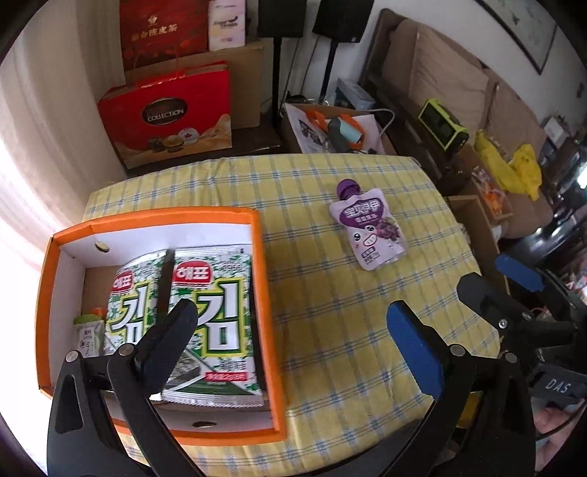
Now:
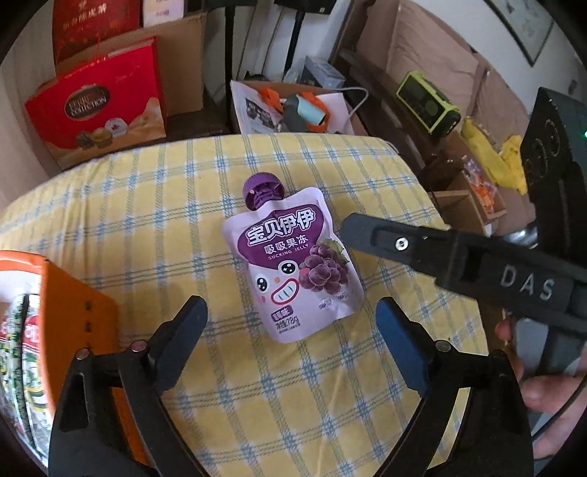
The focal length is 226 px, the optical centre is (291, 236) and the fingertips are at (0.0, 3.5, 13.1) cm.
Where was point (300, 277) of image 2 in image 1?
[377, 232]
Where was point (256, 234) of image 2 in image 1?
[350, 212]
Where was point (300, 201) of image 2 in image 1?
[371, 196]
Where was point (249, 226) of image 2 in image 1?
[345, 208]
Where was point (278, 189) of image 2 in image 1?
[357, 189]
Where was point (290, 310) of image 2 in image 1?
[374, 249]
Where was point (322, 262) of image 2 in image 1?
[386, 226]
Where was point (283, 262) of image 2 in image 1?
[367, 225]
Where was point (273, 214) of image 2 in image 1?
[357, 202]
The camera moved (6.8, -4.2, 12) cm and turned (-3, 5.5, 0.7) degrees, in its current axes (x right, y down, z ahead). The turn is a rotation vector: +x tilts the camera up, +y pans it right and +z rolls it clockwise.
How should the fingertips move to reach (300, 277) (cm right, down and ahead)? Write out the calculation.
Match in image 1: (377, 232)
Lens distortion: small
Without the rotation = (377, 232) rotated by (3, -5.5, -0.7) degrees = (353, 220)
Shift in y = 220 - 277 = -57 px
Pixels from centre = 220 - 236 = -16 px
Depth = (focal length · move down - pixels from centre · move ahead) / shift = (226 · (-4.2) - (-16) · 12) / (-57) = (-949.2 - (-192)) / (-57) = -757.2 / (-57) = 13.3 cm
Right of the camera = (x - centre x) · depth / focal length = (300 - 291) · 13.3 / 226 = 0.5 cm
Down from the camera = (y - centre y) · depth / focal length = (277 - 236) · 13.3 / 226 = 2.4 cm
From the fingertips = (right, down, depth) - fingertips = (0.5, 2.4, 13.3) - (0.0, 3.5, 13.1) = (0.5, -1.1, 0.2) cm
Between the fingers? maybe
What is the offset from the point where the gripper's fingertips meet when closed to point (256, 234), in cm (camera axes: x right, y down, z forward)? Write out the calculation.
Match in image 1: (350, 212)
Lens distortion: small
Without the rotation = (350, 212) rotated by (3, -5.5, -0.7) degrees = (327, 200)
Shift in x = 327 - 256 = 71 px
Pixels from centre = 327 - 291 = 36 px
Depth = (focal length · move right - pixels from centre · move ahead) / shift = (226 · 6.8 - 36 · 12) / 71 = (1536.8 - 432) / 71 = 1104.8 / 71 = 15.6 cm
Right of the camera = (x - centre x) · depth / focal length = (256 - 291) · 15.6 / 226 = -2.4 cm
Down from the camera = (y - centre y) · depth / focal length = (234 - 236) · 15.6 / 226 = -0.1 cm
From the fingertips = (right, down, depth) - fingertips = (-2.4, -0.1, 15.6) - (0.0, 3.5, 13.1) = (-2.4, -3.6, 2.5) cm
Between the fingers? no
